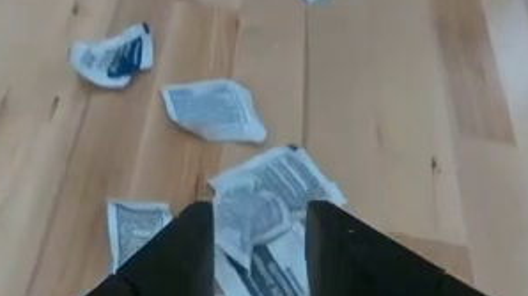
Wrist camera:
- With the gripper opened to 2 cm, will the white packet at (209, 107) fit between the fingers?
- No.
